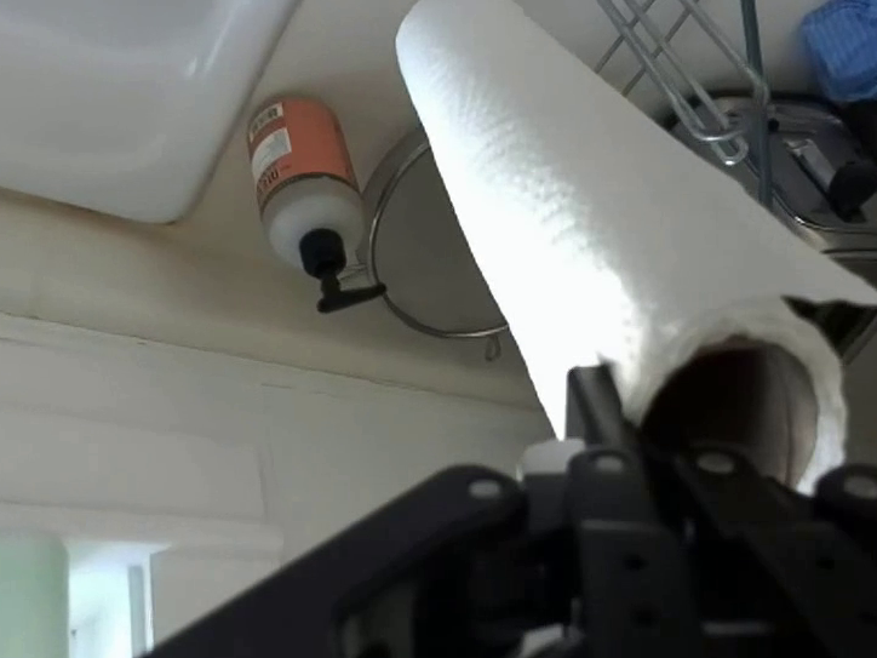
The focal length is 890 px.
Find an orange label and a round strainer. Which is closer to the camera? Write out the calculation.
Orange label: pixel (293, 127), depth ≈ 58.1 cm
Round strainer: pixel (417, 258), depth ≈ 70.5 cm
Compare the depths: 58.1 < 70.5
Closer: orange label
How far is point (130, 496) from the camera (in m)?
0.538
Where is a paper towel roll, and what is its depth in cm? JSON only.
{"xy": [643, 267], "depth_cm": 15.9}
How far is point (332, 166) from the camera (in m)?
0.562
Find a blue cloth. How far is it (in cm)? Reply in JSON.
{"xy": [875, 34], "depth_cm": 66.9}
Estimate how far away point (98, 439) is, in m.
0.555
